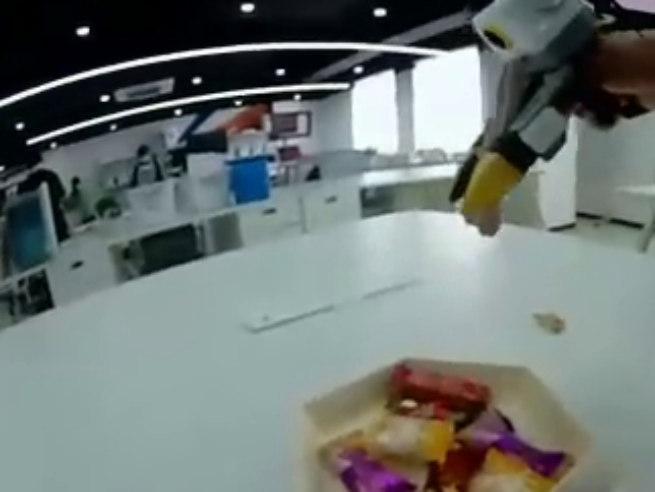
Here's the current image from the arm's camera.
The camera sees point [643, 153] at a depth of 3729 millimetres.
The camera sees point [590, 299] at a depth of 518 millimetres.
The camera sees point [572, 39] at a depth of 247 millimetres.
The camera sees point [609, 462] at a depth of 228 millimetres.
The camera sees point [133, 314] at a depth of 776 millimetres.
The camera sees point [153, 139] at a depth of 6509 millimetres.
